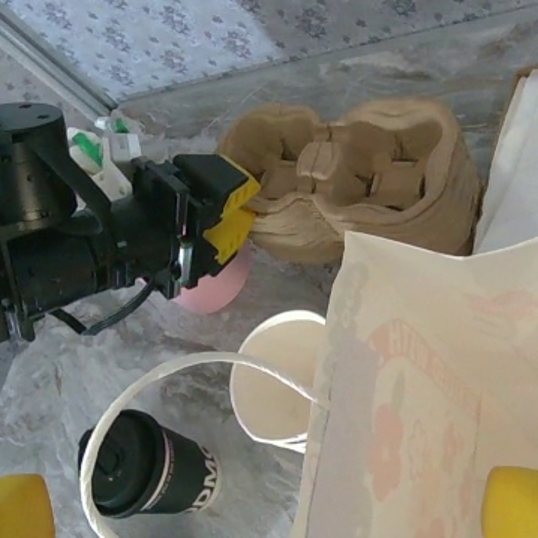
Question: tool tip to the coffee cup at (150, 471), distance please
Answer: 40.7 cm

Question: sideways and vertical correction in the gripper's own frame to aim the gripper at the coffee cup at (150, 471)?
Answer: left by 8.9 cm; down by 27.0 cm

